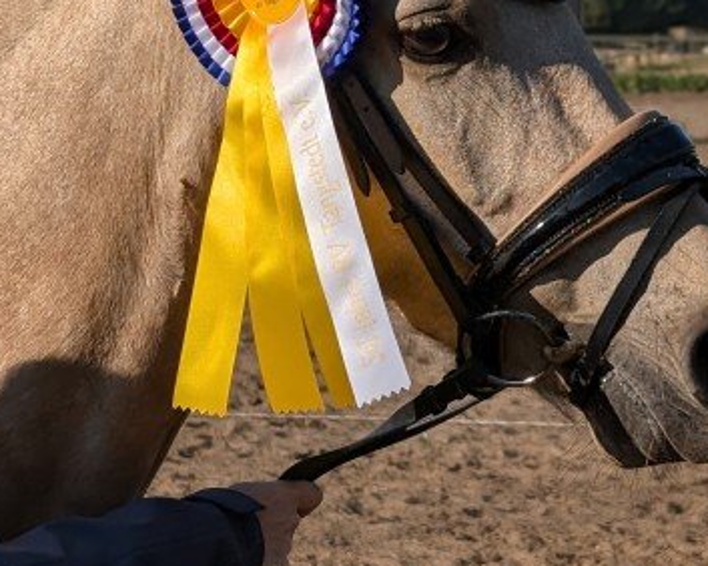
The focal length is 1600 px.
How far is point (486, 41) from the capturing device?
6.85 feet

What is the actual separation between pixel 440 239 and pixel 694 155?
36 cm

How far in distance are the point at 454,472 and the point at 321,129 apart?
16.3 feet

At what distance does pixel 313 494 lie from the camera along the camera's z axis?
2.20 metres

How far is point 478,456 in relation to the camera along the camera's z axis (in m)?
7.22

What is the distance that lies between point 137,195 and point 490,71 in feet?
1.64

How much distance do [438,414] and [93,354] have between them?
1.63 ft

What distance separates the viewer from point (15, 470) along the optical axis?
83.1 inches

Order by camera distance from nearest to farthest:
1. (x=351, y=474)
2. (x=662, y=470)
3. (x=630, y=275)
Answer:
(x=630, y=275) → (x=662, y=470) → (x=351, y=474)

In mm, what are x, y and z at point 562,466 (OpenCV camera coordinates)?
(897, 790, 6861)

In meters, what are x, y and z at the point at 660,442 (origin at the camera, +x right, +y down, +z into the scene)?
(0.40, 0.21, 2.05)

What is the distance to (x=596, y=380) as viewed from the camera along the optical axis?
6.80 ft

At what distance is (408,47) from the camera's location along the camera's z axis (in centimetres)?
210

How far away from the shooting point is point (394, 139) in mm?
2102

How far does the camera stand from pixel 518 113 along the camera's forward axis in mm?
2075

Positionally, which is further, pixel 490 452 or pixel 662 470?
pixel 490 452

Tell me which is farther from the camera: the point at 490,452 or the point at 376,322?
the point at 490,452

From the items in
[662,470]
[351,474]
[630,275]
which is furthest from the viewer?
[351,474]

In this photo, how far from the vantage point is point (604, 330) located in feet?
6.71

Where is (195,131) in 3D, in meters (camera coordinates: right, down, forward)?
(-0.21, -0.20, 2.16)

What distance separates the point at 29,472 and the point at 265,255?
426mm

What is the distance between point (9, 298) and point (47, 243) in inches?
3.5

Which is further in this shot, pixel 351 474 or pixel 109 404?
pixel 351 474
